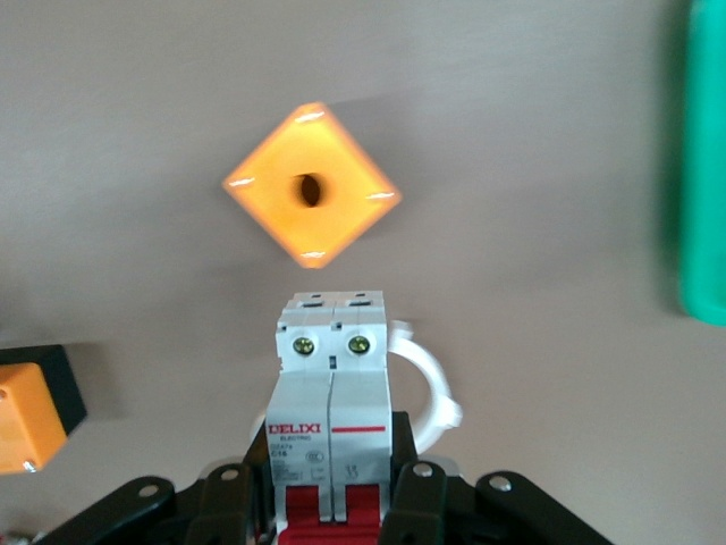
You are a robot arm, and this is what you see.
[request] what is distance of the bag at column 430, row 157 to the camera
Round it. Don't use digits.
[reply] Can't see any bag
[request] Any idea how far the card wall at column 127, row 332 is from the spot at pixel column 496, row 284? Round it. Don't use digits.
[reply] Not in this picture
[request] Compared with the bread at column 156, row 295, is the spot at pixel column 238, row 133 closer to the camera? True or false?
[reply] Can't see any bread
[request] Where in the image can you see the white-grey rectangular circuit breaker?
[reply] column 334, row 409
